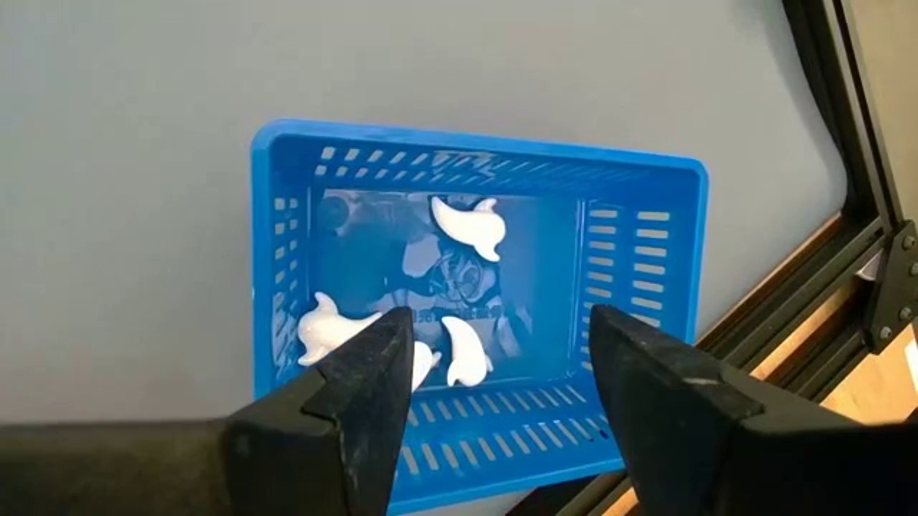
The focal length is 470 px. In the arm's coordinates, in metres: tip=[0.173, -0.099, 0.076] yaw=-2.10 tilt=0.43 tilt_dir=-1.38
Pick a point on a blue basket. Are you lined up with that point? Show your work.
Blue basket: pixel (600, 207)
Spot straight below the gripper: (412, 283)
Error right in the image ≈ 0.085 m
Error up in the image ≈ 0.032 m
Image right, in the arm's axes = (cos(yaw), sin(yaw)) = (cos(-2.10), sin(-2.10)) = (-0.505, -0.863)
Image up, in the arm's axes = (-sin(yaw), cos(yaw)) = (0.863, -0.505)
Move = error right × image right + error up × image up = 0.085 × (-0.505, -0.863) + 0.032 × (0.863, -0.505) = (-0.015, -0.090) m
Target = tip + move = (0.173, -0.099) + (-0.015, -0.090) = (0.158, -0.189) m
Distance to move = √((-0.015)² + (-0.090)²) = 0.091 m
Lined up (within 0.02 m)? 0.091 ≥ 0.02, so no
